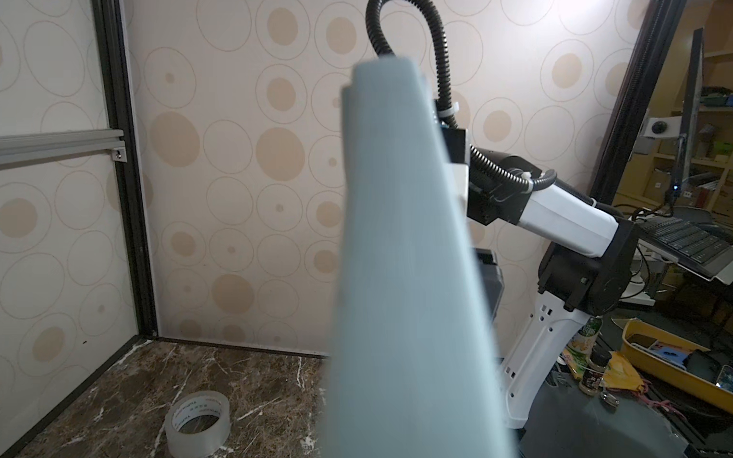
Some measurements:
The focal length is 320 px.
The z-distance from the camera to the surface at [200, 260] is 31.2 inches.
The z-distance from the camera to the surface at [285, 287] is 31.6 inches.
The z-distance from the camera to the surface at [123, 255] is 29.6 inches.
The z-distance from the camera to the surface at [311, 198] is 28.9 inches.
The z-distance from the camera to the surface at [189, 131] is 27.8 inches.
